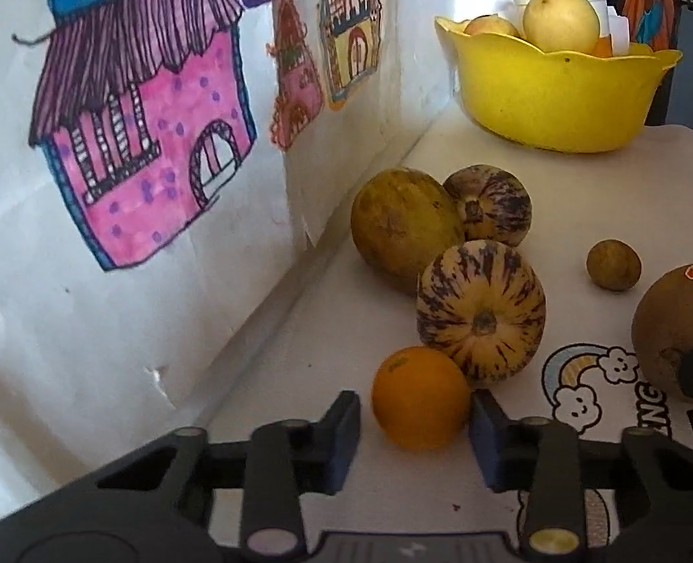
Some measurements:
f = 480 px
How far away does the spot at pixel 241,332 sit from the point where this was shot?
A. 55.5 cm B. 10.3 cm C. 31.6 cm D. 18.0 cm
D.

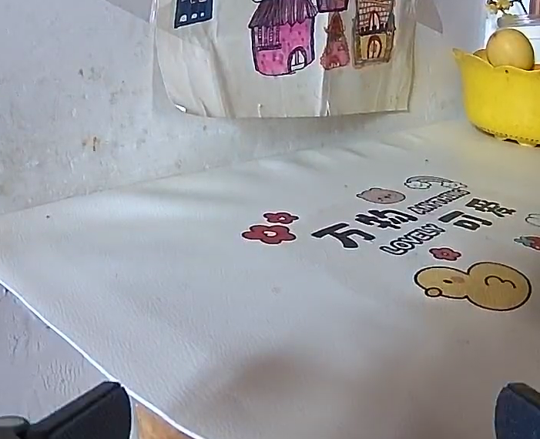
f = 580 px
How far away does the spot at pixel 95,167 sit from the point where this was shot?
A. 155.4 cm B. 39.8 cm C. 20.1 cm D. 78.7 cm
B.

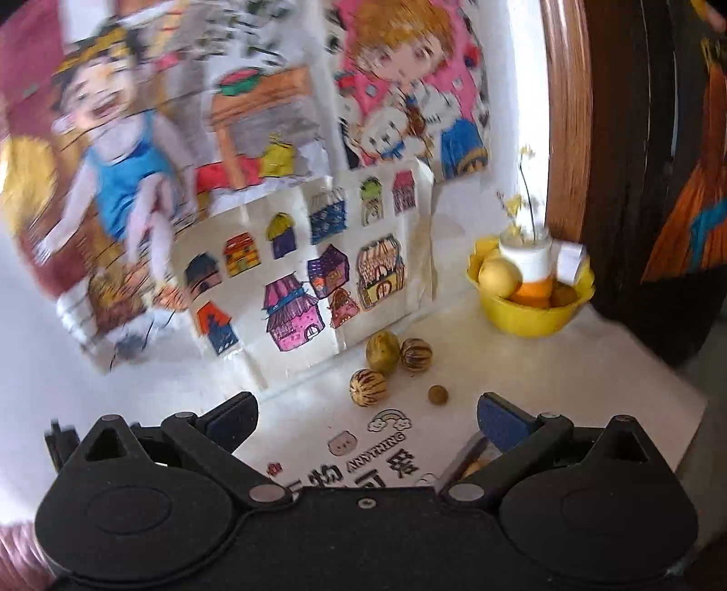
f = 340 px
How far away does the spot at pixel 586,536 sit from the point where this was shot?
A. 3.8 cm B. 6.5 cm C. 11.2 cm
A.

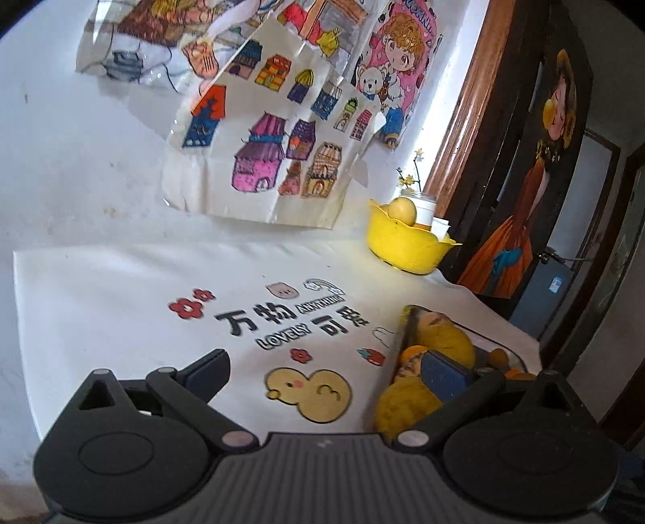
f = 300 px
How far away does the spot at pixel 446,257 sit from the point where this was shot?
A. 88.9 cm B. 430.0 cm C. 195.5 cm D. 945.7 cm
A.

